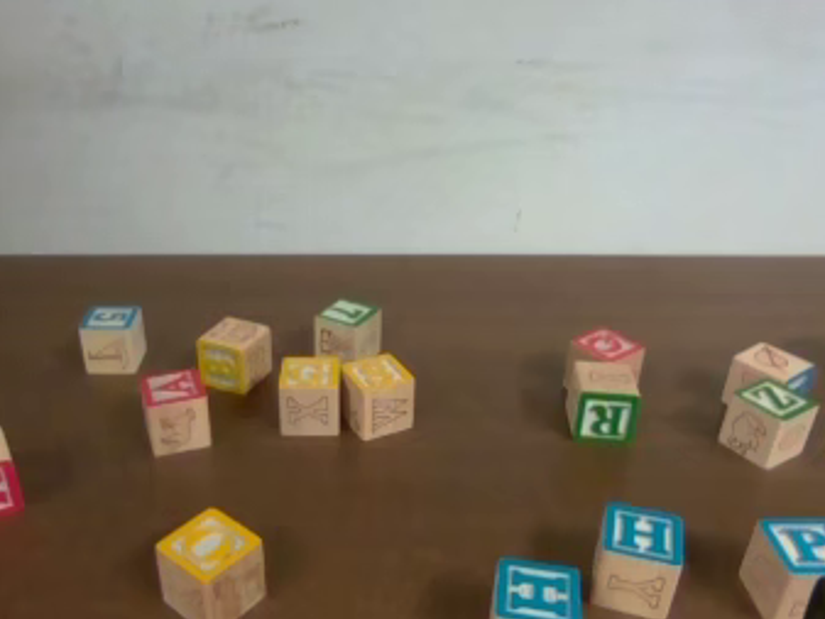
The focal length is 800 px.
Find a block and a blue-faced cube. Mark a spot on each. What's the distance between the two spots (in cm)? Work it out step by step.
Block: at (534, 617), depth: about 27.6 cm
Blue-faced cube: at (108, 324), depth: about 46.1 cm
Difference across the image: about 23.4 cm
Depth difference = 46.1 - 27.6 = 18.5 cm
Straight-line distance = sqrt(difference across the image^2 + depth difference^2) = sqrt(23.4^2 + 18.5^2) = 29.8 cm
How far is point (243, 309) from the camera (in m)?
0.546
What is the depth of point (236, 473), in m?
0.392
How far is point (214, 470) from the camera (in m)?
0.393
